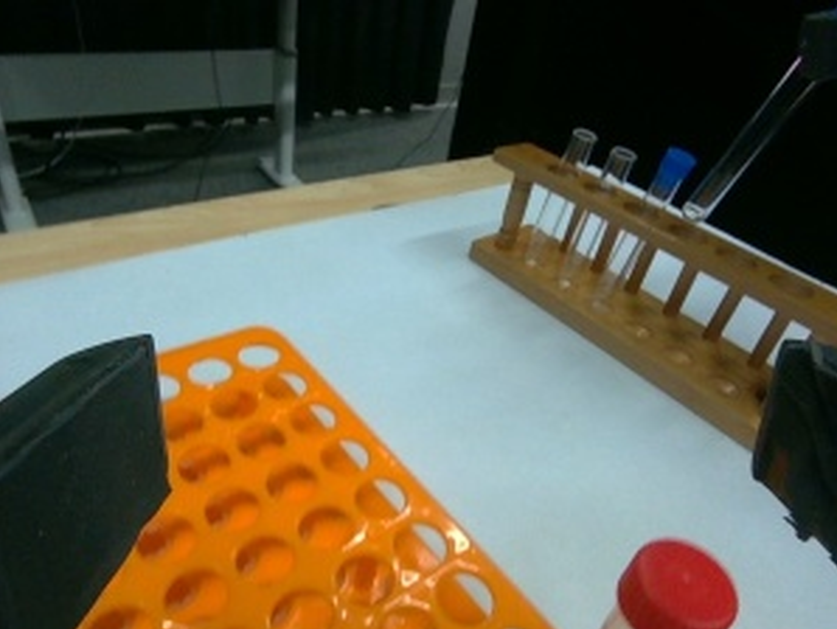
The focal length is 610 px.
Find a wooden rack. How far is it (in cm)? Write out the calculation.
Pixel: (675, 349)
Edge pixels: (630, 362), (699, 224)
Span in the image = √((699 - 630)² + (362 - 224)²) = 154 px
Physical span ≈ 8.9 cm
Distance = focal length · physical span / span in the image = 610 · 8.9 / 154 = 35.3 cm
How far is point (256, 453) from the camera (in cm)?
22.6
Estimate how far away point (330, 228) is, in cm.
46.5
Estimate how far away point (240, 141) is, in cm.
215.4
